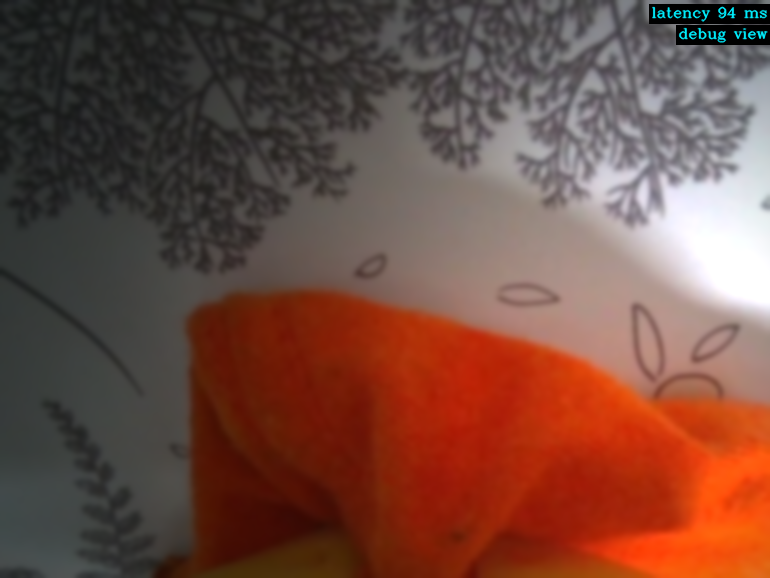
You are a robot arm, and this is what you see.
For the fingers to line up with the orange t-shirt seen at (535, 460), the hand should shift 14 mm to the right.
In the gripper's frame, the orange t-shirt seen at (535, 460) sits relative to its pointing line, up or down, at 22 mm up.
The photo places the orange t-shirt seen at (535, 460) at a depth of 78 mm.
